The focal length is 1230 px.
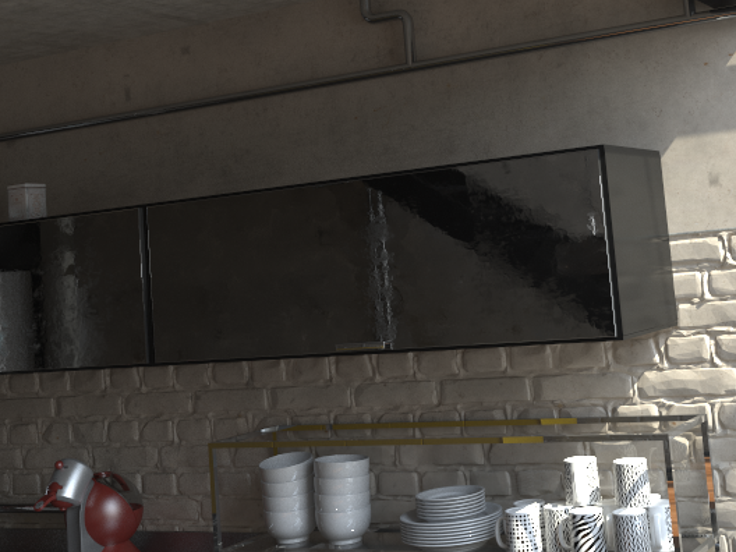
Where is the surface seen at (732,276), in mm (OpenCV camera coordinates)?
(857, 6, 2863)

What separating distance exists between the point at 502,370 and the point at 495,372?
0.07 feet

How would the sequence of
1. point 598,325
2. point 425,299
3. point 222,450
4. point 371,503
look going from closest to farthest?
point 598,325 < point 425,299 < point 371,503 < point 222,450

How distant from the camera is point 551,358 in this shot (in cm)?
313

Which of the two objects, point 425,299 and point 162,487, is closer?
point 425,299

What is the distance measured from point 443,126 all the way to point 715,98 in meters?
0.74

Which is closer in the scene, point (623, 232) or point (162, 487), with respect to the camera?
point (623, 232)

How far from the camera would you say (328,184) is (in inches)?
118

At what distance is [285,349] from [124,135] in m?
1.11

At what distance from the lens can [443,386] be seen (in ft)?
10.8

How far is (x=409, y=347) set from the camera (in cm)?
290

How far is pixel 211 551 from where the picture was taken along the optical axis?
146 inches

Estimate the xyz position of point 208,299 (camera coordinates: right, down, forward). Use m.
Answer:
(-0.40, 0.05, 3.20)

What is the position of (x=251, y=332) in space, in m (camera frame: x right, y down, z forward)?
(-0.28, 0.14, 3.14)

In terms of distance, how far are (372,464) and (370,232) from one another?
75 cm

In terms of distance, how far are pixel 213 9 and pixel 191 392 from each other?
112cm

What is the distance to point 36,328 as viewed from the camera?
11.6ft

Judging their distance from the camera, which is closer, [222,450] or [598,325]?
[598,325]

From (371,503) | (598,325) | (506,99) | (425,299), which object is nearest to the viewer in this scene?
(598,325)

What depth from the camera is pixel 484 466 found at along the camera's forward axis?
3216mm

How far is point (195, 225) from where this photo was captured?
10.6ft

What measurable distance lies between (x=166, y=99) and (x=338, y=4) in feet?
2.16

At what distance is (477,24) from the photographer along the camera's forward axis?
10.5 feet
